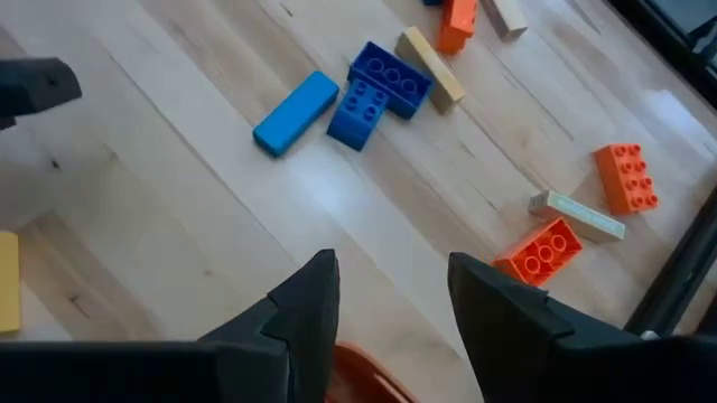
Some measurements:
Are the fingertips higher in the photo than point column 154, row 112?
No.
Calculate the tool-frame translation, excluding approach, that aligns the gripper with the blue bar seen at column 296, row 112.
Aligning the claw with the blue bar seen at column 296, row 112 in gripper coordinates takes 6.3 centimetres left and 2.3 centimetres up.
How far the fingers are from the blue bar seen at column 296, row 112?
Around 20.0 centimetres to the blue bar seen at column 296, row 112.
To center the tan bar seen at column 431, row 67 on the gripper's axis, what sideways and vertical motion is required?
4.6 centimetres right and 5.5 centimetres up to line up with the tan bar seen at column 431, row 67.
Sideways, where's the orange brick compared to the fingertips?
About 12.7 centimetres right.
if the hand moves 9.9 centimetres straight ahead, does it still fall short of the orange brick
yes
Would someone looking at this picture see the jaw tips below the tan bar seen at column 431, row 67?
Yes.
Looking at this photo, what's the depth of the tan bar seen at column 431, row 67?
30.5 centimetres from the camera.
